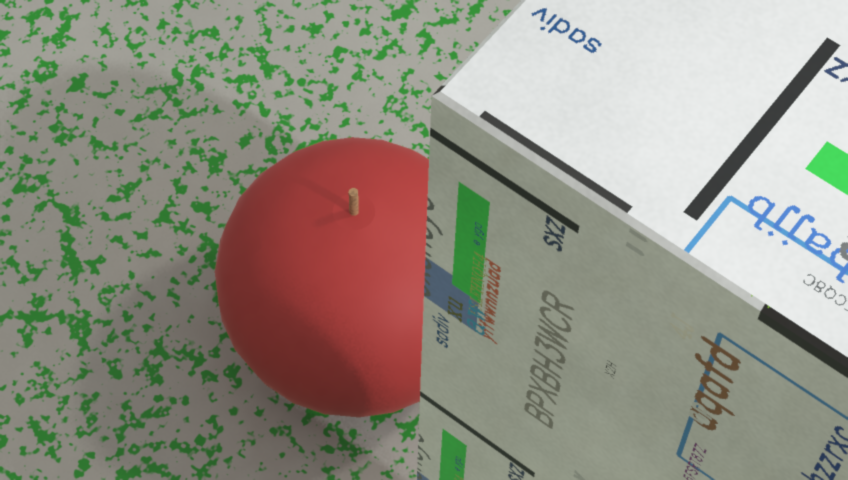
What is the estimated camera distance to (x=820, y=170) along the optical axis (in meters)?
0.23

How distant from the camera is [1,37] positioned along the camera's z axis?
61.7 cm

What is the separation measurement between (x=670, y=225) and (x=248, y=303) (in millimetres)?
291

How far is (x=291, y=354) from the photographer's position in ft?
1.65

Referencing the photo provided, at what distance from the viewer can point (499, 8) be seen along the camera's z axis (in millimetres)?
627

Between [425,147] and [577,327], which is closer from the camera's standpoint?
[577,327]

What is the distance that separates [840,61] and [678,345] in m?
0.04

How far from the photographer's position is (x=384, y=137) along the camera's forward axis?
601 millimetres

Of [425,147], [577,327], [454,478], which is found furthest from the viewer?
[425,147]

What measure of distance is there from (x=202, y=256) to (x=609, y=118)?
0.36 metres

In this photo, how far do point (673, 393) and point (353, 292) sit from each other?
0.25m

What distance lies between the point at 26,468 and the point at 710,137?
1.159ft

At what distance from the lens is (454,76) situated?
0.24 metres

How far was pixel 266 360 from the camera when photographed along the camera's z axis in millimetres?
512

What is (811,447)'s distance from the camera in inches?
9.38

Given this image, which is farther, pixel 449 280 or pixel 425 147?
pixel 425 147

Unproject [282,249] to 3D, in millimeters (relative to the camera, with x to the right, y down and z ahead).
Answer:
(-38, 3, 501)

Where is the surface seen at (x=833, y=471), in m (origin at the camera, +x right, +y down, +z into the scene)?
(0.052, 0.029, 0.239)

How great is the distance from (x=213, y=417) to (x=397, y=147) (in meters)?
0.10

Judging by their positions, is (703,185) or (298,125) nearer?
(703,185)

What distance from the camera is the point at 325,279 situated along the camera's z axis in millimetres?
496

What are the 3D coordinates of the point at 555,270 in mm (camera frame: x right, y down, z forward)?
(17, 4, 249)

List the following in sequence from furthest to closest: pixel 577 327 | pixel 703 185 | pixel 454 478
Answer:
pixel 454 478, pixel 577 327, pixel 703 185
